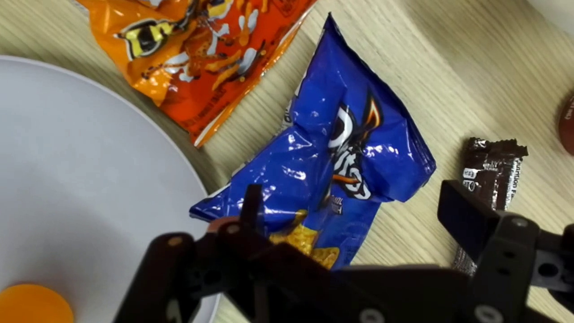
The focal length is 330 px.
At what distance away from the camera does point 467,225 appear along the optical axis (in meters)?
0.135

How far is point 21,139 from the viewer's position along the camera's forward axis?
0.687 ft

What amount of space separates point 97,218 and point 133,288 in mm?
164

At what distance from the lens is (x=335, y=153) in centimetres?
18.1

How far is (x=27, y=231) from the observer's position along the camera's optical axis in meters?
0.224

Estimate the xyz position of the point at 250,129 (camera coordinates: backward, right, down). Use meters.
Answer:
(-0.220, -0.026, -0.022)

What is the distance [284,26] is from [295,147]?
7.2 cm

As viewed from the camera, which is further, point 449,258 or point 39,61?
point 449,258

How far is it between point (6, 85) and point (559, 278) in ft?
0.958

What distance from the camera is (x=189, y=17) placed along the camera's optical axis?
0.177 meters

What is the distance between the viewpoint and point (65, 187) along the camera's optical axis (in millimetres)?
219

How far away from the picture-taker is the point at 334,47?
0.578 feet

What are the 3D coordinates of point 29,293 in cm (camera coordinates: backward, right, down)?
(-22.3, -17.6, 8.9)

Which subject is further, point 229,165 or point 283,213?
point 229,165

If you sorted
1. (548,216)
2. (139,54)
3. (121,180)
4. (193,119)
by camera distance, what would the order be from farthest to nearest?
1. (548,216)
2. (121,180)
3. (193,119)
4. (139,54)

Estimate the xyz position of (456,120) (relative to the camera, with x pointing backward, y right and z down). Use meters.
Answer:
(-0.226, 0.115, -0.028)

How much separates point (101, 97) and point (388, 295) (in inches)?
7.90

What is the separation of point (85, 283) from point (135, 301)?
0.637ft

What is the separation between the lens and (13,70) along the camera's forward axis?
19.9 cm

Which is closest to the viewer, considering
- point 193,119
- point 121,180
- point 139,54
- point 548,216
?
point 139,54

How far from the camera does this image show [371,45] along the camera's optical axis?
21.2 centimetres

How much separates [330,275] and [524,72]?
0.220m

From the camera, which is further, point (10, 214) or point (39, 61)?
point (10, 214)
